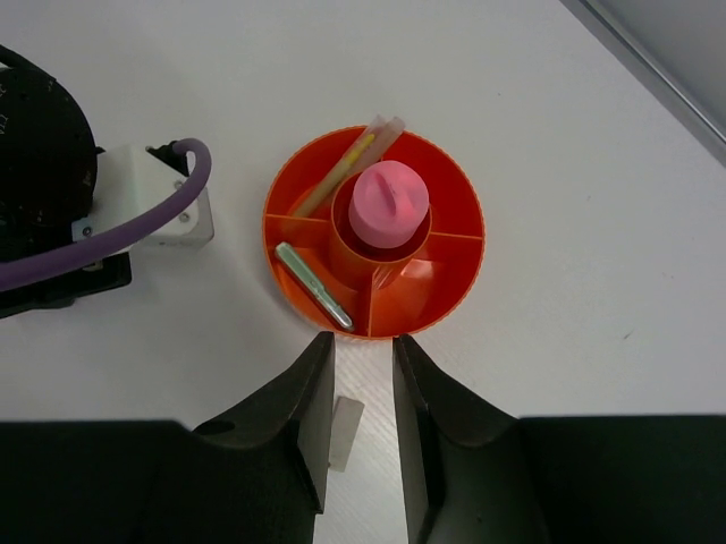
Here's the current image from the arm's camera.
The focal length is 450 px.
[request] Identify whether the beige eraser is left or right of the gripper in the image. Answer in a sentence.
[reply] To line up with the beige eraser, the gripper must shift left.
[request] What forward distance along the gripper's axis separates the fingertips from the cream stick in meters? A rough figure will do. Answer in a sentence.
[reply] The along-axis distance from the fingertips to the cream stick works out to 0.19 metres.
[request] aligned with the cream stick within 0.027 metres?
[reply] no
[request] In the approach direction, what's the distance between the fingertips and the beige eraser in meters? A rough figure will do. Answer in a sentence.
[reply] The fingertips would draw even with the beige eraser after a forward move of 0.06 metres.
